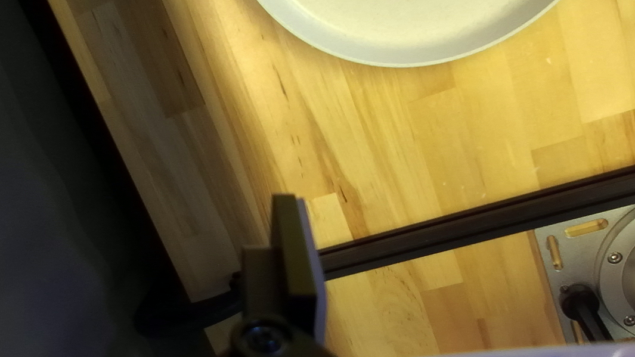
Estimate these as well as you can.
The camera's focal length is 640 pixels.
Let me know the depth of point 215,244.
around 52.3cm
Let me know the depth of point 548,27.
around 44.9cm
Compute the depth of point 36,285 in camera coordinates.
around 50.3cm
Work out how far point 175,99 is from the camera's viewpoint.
around 48.2cm
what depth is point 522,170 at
around 48.4cm
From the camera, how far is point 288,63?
around 46.7cm
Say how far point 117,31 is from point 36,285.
around 22.2cm
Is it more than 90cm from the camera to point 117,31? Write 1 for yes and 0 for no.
0
